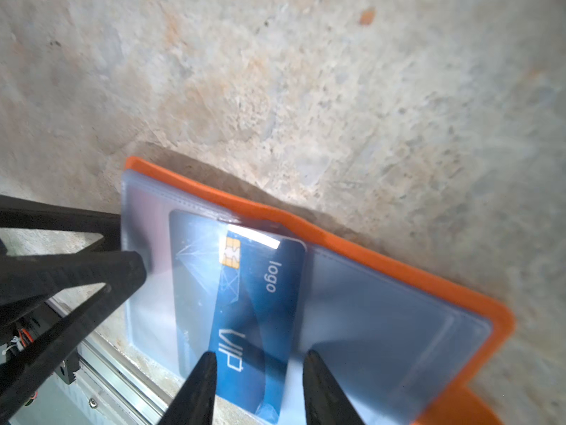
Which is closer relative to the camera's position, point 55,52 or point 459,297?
point 459,297

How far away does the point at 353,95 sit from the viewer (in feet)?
0.243

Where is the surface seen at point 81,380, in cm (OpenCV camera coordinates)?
(-19.5, 15.1, 19.9)

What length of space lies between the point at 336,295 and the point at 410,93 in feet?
0.193

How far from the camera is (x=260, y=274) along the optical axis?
0.084 metres

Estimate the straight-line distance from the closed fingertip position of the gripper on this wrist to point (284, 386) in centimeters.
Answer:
1.7

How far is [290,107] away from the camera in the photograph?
0.081 meters

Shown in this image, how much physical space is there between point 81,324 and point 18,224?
0.053 metres

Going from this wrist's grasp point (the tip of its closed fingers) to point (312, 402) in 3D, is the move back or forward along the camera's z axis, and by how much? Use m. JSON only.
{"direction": "back", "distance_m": 0.017}

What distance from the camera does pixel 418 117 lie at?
70 mm

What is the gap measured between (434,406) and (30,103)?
24.4 centimetres

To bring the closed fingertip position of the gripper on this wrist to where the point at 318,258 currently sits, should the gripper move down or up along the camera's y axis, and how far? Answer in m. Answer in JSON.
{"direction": "up", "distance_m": 0.042}

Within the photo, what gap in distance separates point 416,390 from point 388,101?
8.6cm

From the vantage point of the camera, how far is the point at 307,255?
8.0cm

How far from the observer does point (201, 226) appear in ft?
0.289

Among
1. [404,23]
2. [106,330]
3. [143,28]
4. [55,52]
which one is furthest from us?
[106,330]

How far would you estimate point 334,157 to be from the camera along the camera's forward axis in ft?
0.261

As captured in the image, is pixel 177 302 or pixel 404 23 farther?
pixel 177 302

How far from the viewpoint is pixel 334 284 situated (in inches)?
3.16

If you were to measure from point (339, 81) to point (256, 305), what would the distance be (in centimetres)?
7.4

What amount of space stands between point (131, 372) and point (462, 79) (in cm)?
24.0

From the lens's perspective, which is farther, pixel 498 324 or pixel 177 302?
pixel 177 302

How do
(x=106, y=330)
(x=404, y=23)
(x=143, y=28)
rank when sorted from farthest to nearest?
1. (x=106, y=330)
2. (x=143, y=28)
3. (x=404, y=23)

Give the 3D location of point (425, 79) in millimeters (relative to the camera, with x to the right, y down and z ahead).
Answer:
(36, -31, 68)

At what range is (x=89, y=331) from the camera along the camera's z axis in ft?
0.282

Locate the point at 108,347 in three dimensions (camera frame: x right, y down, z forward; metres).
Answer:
(-0.143, 0.103, 0.173)

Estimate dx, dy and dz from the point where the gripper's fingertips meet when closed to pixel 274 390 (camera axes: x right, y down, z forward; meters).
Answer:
(0.008, 0.013, 0.006)
